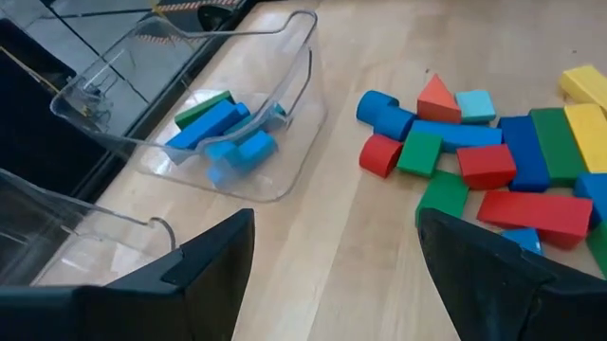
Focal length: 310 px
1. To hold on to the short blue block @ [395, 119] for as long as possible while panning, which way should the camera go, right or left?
right
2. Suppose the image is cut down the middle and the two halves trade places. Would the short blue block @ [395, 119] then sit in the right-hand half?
no
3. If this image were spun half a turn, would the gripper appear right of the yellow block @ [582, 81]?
yes
